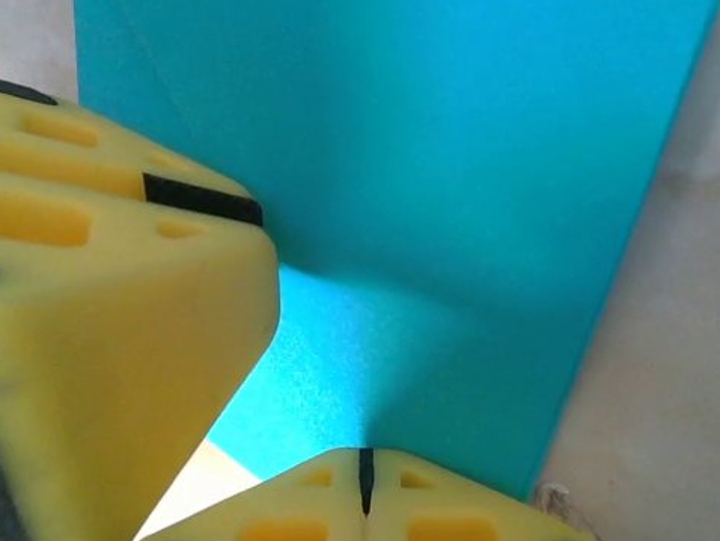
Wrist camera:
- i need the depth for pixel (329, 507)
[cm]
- 7.3 cm.
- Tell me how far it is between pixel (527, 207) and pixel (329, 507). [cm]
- 4.3 cm.
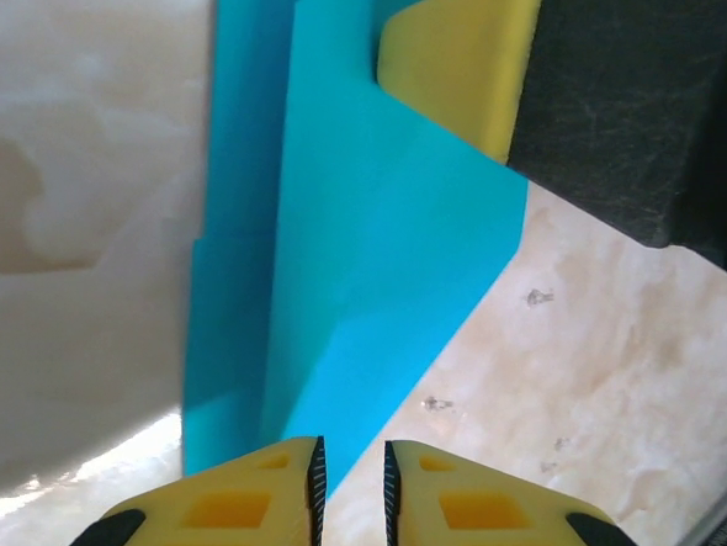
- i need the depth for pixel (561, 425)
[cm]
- 19.7 cm.
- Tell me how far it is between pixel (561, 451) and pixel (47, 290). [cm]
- 19.5 cm.
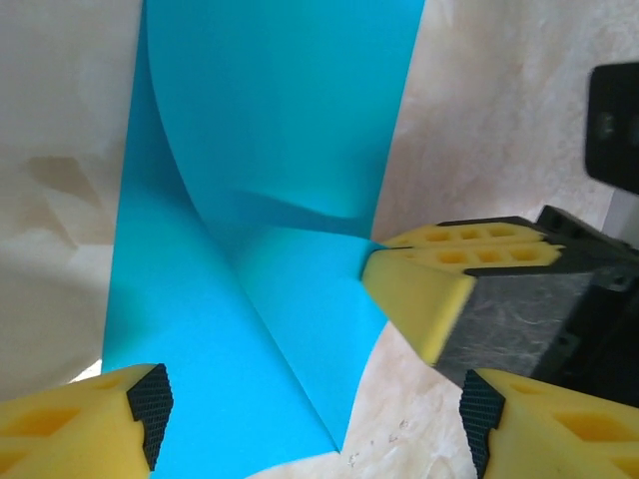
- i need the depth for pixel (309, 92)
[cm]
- 12.3 cm.
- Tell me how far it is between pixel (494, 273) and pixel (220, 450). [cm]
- 10.9 cm.
